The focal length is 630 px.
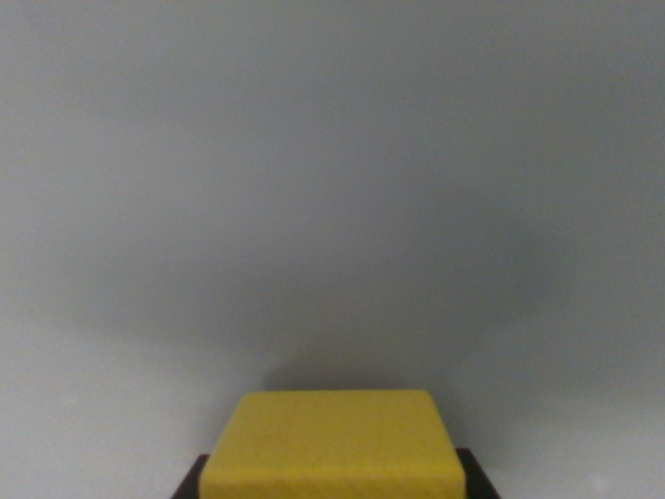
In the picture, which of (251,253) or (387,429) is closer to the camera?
(387,429)

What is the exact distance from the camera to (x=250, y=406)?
132 millimetres

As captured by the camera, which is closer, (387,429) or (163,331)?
(387,429)

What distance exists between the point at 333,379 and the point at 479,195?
5.4cm

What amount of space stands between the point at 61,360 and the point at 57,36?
73 millimetres

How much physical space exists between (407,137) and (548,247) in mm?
40

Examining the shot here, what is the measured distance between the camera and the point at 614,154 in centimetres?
14.1

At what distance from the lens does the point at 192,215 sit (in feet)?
0.473

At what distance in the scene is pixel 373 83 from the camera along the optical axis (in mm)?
140

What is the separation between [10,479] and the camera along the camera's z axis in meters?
0.151

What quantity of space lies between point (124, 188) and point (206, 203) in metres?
0.019

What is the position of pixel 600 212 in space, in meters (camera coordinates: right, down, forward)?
(0.059, -0.010, 0.142)

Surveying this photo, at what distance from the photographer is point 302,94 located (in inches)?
5.54

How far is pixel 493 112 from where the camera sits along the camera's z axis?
141 millimetres

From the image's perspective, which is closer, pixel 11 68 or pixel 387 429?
pixel 387 429

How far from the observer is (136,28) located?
140 mm

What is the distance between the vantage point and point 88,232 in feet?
0.475

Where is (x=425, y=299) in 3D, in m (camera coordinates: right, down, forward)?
(0.020, 0.010, 0.145)

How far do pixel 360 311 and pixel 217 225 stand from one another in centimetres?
3.8

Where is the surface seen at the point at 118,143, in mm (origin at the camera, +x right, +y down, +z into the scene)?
(-49, -25, 143)

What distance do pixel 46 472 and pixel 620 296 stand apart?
13.9cm
